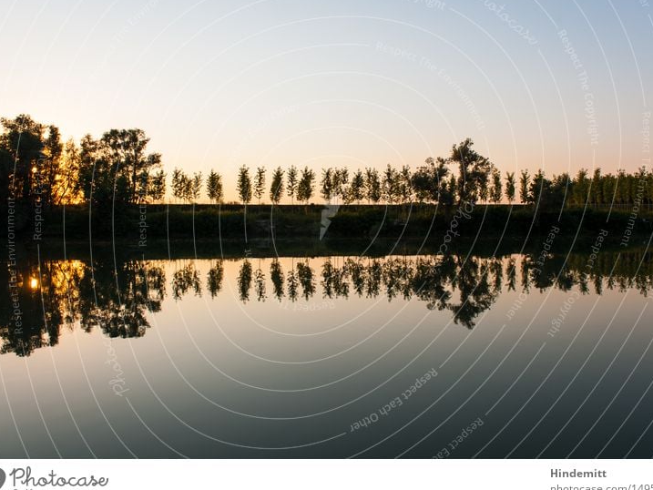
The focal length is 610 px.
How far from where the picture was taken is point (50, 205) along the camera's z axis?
132ft

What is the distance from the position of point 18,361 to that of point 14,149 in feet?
107

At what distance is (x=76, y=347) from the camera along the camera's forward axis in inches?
401

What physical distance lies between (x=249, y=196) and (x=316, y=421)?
46.6m

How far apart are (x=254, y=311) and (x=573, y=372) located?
23.7 feet

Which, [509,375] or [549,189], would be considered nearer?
[509,375]

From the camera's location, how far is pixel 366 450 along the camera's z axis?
6085 mm

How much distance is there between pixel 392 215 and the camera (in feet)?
152

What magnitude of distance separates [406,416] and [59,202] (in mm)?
40559

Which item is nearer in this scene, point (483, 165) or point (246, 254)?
point (246, 254)

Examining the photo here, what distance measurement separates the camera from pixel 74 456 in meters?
6.03

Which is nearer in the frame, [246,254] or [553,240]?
[246,254]

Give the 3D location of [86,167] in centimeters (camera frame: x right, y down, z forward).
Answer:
(-1697, -550, 4317)

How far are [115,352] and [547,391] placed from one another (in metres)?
6.56

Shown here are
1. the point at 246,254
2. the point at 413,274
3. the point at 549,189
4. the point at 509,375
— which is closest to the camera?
the point at 509,375

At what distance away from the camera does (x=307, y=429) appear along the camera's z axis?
6.61m

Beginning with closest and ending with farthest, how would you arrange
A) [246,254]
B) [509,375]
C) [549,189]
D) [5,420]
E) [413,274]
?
[5,420] → [509,375] → [413,274] → [246,254] → [549,189]

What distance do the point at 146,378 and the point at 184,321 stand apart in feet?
13.6

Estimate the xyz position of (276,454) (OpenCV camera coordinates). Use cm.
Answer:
(-49, 204, 599)

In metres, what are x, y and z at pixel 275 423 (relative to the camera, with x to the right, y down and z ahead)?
(-0.56, 1.97, 6.79)

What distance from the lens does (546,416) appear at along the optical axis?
6.88 m

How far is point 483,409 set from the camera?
7133mm

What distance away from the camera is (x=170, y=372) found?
8855 millimetres
